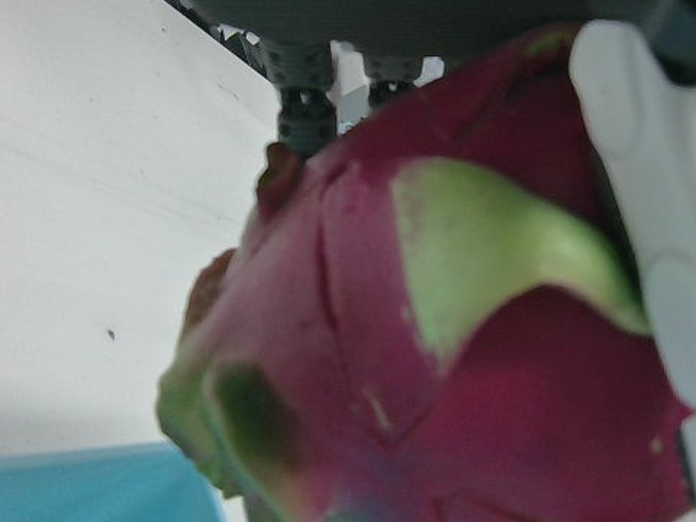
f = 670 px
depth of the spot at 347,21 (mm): 92
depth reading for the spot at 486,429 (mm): 95
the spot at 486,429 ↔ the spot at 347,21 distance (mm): 61
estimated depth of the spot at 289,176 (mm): 109
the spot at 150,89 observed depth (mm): 673
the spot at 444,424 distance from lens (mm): 94
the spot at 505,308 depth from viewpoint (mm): 88
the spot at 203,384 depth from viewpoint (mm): 115
